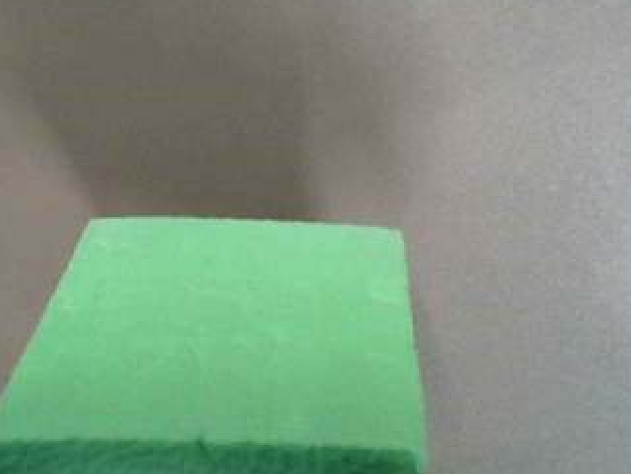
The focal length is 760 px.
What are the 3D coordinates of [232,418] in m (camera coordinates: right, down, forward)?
(-0.011, 0.024, 0.105)

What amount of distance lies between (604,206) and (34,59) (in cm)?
16.1

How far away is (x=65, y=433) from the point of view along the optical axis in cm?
10.1

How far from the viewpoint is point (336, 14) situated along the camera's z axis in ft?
0.626

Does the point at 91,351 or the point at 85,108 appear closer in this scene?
the point at 91,351

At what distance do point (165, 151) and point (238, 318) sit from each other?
10.2 centimetres

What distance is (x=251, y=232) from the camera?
148 mm

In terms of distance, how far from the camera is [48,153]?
220mm

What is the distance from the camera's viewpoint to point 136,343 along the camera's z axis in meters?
0.117

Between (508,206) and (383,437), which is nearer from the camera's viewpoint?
(383,437)

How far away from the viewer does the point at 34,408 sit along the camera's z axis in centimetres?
10.5

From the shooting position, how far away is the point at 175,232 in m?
0.147

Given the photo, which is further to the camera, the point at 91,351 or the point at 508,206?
the point at 508,206

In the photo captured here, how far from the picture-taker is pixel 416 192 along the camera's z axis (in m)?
0.205

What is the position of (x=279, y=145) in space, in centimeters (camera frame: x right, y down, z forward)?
(-1.0, -2.5, 20.7)

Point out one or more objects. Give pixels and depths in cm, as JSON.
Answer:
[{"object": "green block", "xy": [210, 422], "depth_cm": 10.4}]

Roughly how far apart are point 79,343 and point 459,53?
0.394 ft
